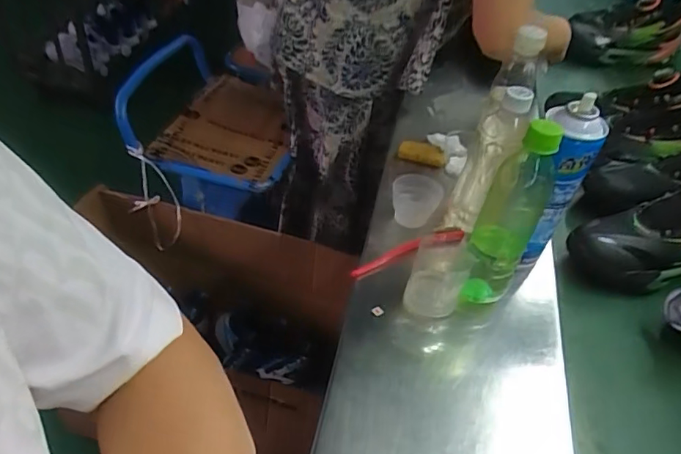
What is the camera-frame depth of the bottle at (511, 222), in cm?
54.8
